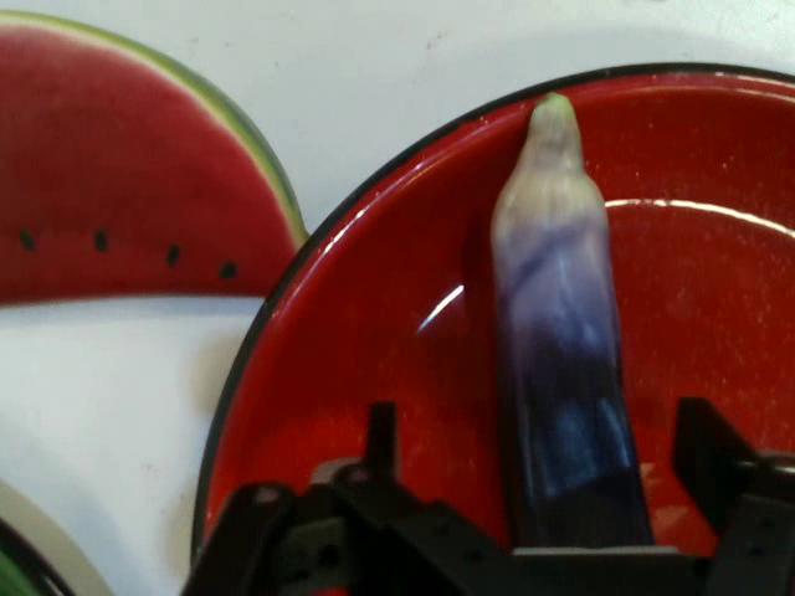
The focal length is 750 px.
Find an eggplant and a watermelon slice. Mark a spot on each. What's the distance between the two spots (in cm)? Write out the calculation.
Eggplant: at (554, 286), depth ≈ 18.6 cm
Watermelon slice: at (112, 186), depth ≈ 19.9 cm
Gap in the image plane ≈ 11.7 cm
Depth gap = 19.9 − 18.6 = 1.3 cm
Total distance = √(gap in the image plane² + depth gap²) = √(11.7² + 1.3²) = 11.8 cm
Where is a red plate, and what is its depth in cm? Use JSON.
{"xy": [336, 374], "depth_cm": 21.1}
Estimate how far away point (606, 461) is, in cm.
18.4
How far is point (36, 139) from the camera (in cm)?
19.2
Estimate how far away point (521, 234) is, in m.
0.189
